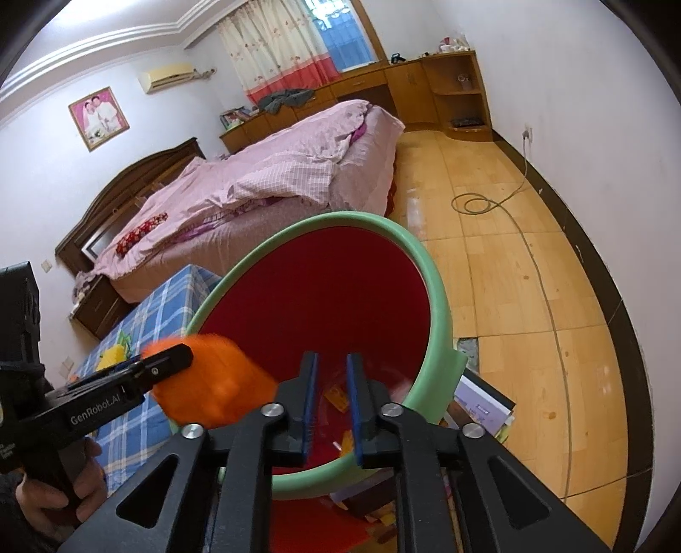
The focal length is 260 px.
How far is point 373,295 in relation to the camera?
0.904 feet

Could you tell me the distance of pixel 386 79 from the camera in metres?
2.03

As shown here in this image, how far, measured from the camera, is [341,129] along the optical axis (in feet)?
3.48

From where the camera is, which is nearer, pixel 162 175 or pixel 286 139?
pixel 286 139

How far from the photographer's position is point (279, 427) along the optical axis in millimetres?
74

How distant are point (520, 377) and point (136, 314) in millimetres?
925

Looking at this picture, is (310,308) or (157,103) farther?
(157,103)

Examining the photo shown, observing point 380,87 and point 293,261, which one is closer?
point 293,261

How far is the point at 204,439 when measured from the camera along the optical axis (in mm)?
63

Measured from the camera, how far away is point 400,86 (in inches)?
79.14

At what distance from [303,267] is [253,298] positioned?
66mm

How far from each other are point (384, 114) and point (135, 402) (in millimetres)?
2188

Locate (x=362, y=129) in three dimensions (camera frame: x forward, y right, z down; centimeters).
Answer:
(114.7, 14.2, -82.1)

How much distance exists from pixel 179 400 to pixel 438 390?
169 mm

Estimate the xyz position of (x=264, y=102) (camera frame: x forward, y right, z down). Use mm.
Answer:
(2609, -886, -2384)

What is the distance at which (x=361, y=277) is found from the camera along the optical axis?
27.0 cm

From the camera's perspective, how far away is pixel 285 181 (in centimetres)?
68.6
